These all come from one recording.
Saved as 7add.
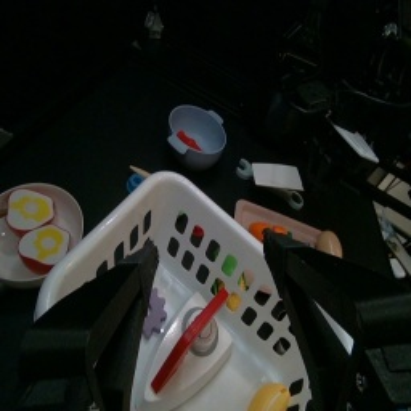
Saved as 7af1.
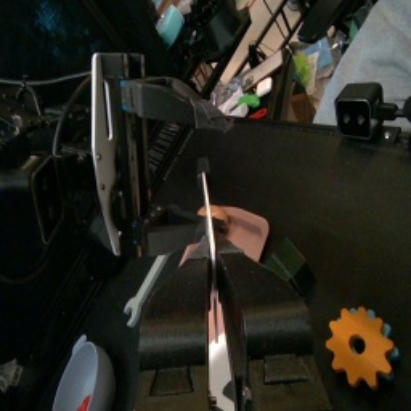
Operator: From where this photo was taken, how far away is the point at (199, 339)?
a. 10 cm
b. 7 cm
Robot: b. 7 cm
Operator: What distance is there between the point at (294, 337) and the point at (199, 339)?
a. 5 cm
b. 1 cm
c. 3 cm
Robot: c. 3 cm
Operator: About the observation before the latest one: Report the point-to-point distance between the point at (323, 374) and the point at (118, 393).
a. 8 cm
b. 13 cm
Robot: a. 8 cm
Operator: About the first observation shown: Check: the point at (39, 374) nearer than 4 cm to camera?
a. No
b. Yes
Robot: a. No
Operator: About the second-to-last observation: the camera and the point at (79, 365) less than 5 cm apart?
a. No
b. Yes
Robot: a. No
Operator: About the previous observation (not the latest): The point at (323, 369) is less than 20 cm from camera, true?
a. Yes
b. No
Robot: a. Yes
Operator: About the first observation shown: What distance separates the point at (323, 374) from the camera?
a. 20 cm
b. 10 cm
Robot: b. 10 cm
